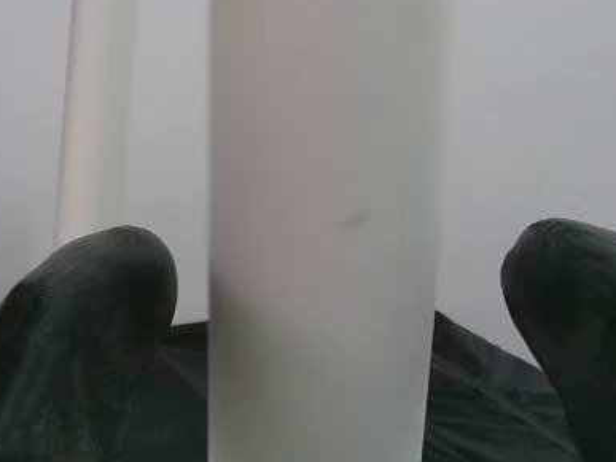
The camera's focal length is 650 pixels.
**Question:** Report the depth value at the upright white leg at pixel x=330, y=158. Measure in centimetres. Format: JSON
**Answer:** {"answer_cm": 8.5}

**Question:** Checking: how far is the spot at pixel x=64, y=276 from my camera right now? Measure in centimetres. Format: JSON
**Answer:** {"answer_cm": 7.5}

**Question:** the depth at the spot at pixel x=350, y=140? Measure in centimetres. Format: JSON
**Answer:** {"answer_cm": 8.4}

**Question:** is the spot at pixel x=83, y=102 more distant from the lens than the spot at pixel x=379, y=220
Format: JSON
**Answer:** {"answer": true}

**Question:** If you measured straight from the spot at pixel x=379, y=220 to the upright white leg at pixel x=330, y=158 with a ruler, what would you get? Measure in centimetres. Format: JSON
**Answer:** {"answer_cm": 1.1}

